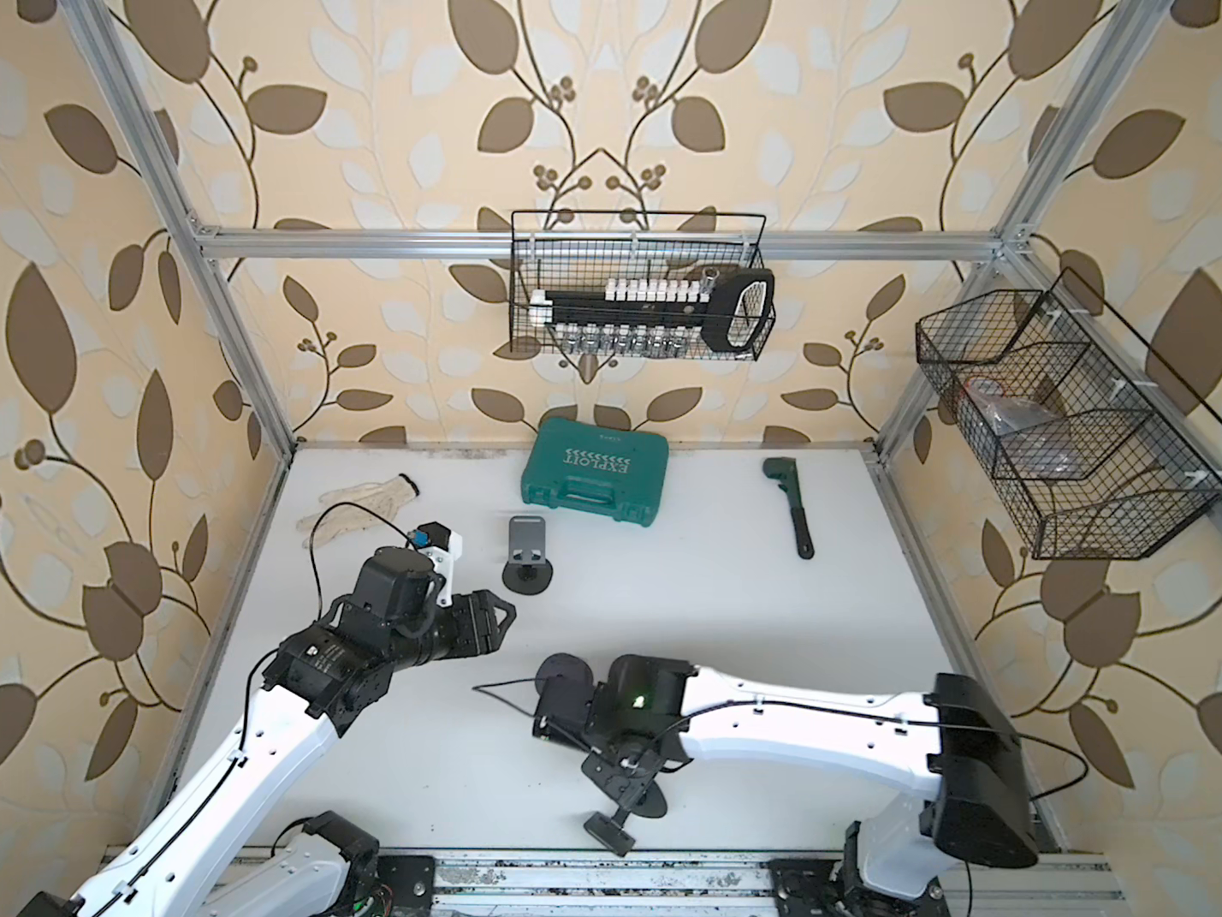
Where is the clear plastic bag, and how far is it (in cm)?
(1033, 441), 71.5 cm
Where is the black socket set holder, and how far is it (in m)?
(644, 316), 0.850 m
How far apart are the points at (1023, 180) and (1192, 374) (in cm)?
38.0
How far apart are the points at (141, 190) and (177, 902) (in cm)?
87.9
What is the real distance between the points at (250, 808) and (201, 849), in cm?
3.8
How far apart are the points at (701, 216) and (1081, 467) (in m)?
0.585
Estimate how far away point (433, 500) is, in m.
1.141
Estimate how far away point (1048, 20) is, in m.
0.740
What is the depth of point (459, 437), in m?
1.248
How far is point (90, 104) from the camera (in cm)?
76.0
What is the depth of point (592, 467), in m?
1.127
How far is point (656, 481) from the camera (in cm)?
113.6
